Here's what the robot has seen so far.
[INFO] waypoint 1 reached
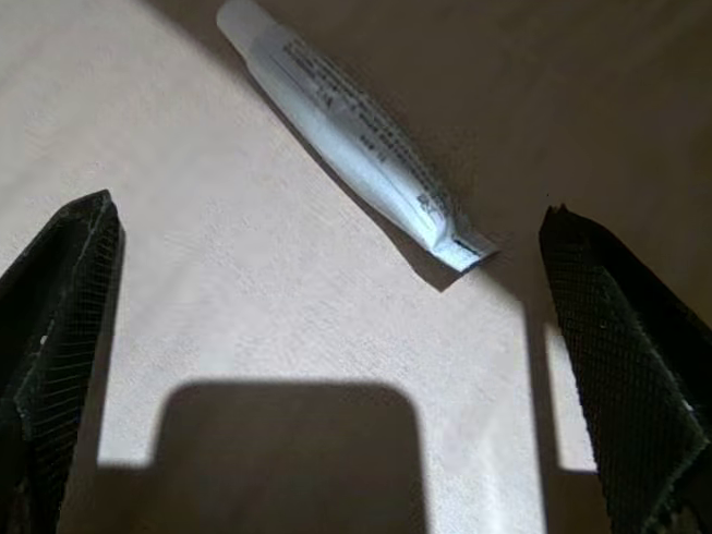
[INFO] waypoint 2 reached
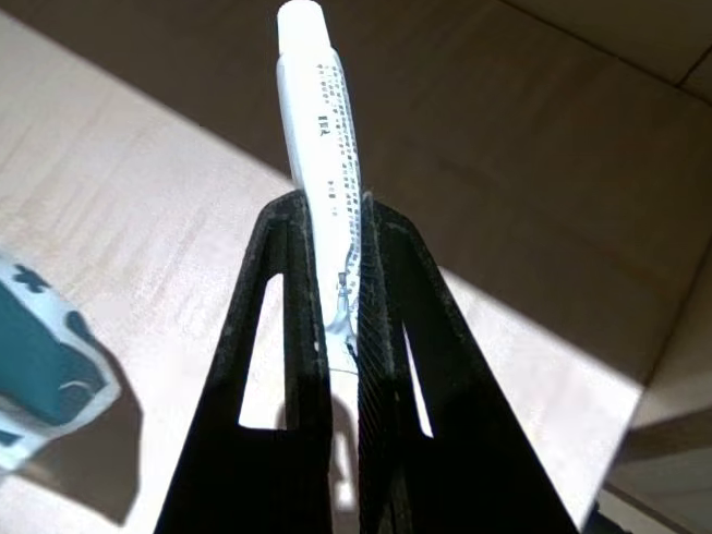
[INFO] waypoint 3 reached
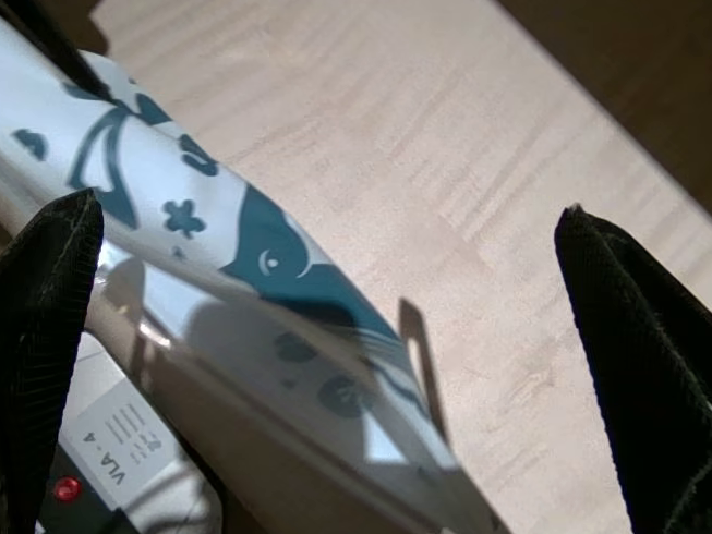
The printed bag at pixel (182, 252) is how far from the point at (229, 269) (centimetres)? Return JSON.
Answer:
{"value_cm": 1.4}
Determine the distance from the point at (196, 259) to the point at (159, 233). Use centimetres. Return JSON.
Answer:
{"value_cm": 1.2}
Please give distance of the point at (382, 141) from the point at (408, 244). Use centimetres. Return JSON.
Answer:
{"value_cm": 4.3}
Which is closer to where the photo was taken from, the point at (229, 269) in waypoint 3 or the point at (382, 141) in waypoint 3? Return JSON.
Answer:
{"value": "point at (229, 269) in waypoint 3"}
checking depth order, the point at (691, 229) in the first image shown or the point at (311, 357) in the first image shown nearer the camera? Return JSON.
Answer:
{"value": "point at (311, 357) in the first image shown"}
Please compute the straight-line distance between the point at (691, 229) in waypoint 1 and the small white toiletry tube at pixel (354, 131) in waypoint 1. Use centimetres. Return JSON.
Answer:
{"value_cm": 6.9}
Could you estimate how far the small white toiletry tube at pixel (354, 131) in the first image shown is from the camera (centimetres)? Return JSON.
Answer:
{"value_cm": 13.5}
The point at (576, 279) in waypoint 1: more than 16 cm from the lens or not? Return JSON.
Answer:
{"value": false}
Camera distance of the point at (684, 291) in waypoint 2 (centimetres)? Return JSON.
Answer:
{"value_cm": 31.6}
